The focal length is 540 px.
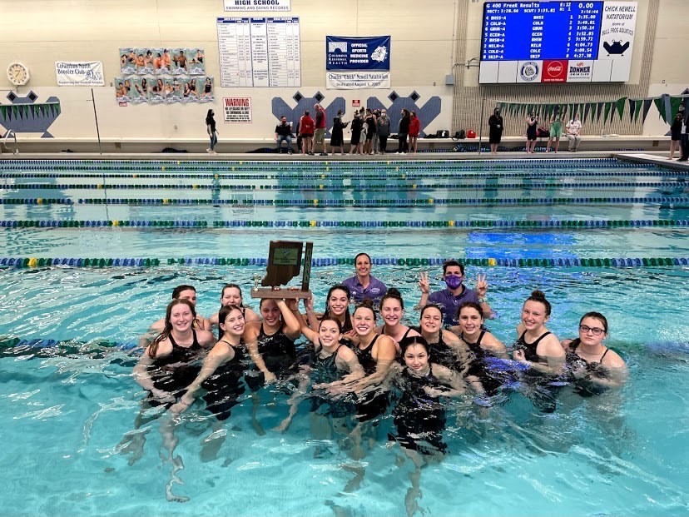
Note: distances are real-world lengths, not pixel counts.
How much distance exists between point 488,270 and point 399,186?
5.00 m

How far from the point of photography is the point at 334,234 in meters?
7.04

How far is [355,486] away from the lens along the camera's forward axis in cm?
252

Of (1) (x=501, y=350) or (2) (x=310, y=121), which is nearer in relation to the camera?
(1) (x=501, y=350)

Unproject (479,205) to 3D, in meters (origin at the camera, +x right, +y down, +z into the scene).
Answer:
(2.18, -0.86, 8.68)

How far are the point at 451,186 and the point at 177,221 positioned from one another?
17.0 feet

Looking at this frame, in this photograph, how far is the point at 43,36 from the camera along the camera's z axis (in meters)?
15.8

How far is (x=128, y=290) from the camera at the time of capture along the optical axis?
5.08m

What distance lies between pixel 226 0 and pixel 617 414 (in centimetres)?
1595

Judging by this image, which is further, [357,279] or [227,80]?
[227,80]

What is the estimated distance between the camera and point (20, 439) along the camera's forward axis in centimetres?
285

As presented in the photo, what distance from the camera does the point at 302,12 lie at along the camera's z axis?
622 inches

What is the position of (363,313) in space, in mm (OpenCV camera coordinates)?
(113, 330, 3238)

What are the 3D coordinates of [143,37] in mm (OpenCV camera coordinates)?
(-5906, -6481, 15828)

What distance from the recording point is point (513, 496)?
97.0 inches

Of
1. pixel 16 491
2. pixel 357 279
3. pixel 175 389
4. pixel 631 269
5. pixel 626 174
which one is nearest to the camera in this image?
pixel 16 491

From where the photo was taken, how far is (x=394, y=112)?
54.1 ft

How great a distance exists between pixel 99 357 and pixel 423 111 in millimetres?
14410

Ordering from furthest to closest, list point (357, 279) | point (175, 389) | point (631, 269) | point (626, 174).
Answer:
point (626, 174)
point (631, 269)
point (357, 279)
point (175, 389)

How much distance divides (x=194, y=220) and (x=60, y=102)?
11.5 m

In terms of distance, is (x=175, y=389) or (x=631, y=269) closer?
(x=175, y=389)

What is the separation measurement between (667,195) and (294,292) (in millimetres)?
8684

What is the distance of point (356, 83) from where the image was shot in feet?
53.4
